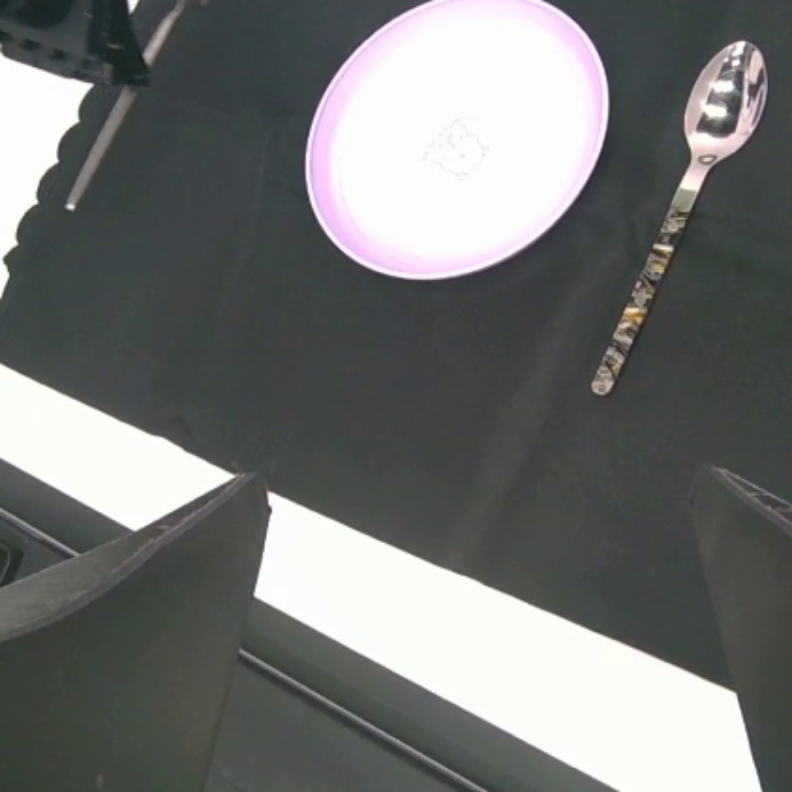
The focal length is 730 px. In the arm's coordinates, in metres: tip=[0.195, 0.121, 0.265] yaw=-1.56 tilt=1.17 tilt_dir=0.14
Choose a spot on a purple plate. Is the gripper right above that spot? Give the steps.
Purple plate: pixel (458, 128)
Going straight down, the gripper lands at: (630, 559)
Offset right in the picture ≈ -0.095 m
Offset up in the picture ≈ 0.276 m
Picture right, in the arm's axes = (cos(yaw), sin(yaw)) = (cos(-1.56), sin(-1.56)) = (0.011, -1.000)
Picture up, in the arm's axes = (-sin(yaw), cos(yaw)) = (1.000, 0.011)
Move = offset right × picture right + offset up × picture up = -0.095 × (0.011, -1.000) + 0.276 × (1.000, 0.011) = (0.275, 0.098) m
Goal = tip + move = (0.195, 0.121) + (0.275, 0.098) = (0.470, 0.219) m
Length of the move = √(0.275² + 0.098²) = 0.292 m
Lined up (within 0.02 m)? 0.292 ≥ 0.02, so no
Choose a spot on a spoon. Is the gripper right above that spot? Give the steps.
Spoon: pixel (727, 102)
Going straight down, the gripper lands at: (630, 559)
Offset right in the picture ≈ 0.070 m
Offset up in the picture ≈ 0.247 m
Picture right, in the arm's axes = (cos(yaw), sin(yaw)) = (cos(-1.56), sin(-1.56)) = (0.011, -1.000)
Picture up, in the arm's axes = (-sin(yaw), cos(yaw)) = (1.000, 0.011)
Move = offset right × picture right + offset up × picture up = 0.070 × (0.011, -1.000) + 0.247 × (1.000, 0.011) = (0.248, -0.067) m
Goal = tip + move = (0.195, 0.121) + (0.248, -0.067) = (0.443, 0.054) m
Length of the move = √(0.248² + (-0.067)²) = 0.257 m
Lined up (within 0.02 m)? 0.257 ≥ 0.02, so no
